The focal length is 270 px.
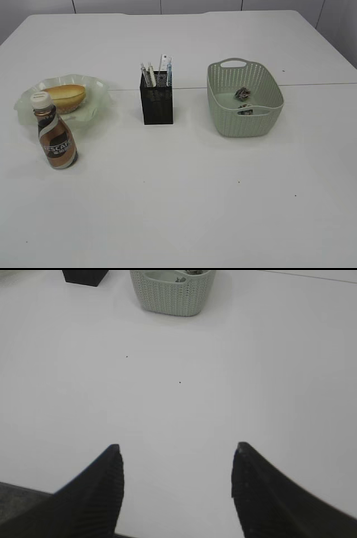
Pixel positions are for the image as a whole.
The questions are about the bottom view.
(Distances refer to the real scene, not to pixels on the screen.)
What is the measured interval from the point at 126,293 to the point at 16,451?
0.366 metres

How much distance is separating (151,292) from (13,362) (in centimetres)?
25.4

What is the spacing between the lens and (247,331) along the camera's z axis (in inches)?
19.75

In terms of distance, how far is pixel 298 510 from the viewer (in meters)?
0.070

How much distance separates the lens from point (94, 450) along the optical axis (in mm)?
350

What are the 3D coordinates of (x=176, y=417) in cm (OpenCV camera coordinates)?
(-0.4, 3.4, 38.4)

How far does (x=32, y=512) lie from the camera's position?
70 millimetres

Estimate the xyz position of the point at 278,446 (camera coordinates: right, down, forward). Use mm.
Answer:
(130, 70, 361)

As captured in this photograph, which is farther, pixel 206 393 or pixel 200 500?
pixel 206 393

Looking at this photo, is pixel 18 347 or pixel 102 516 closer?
pixel 102 516

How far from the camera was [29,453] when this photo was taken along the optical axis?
34.6 cm

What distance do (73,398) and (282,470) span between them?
0.982ft

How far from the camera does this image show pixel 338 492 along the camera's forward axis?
1.073 ft

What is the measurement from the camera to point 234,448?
14.10 inches

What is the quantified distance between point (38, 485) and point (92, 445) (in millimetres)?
72

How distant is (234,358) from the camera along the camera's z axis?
1.506 ft

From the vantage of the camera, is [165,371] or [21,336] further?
[21,336]

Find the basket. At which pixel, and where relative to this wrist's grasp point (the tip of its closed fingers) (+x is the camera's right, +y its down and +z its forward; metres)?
[170,295], offset (-0.015, -0.196, 0.359)
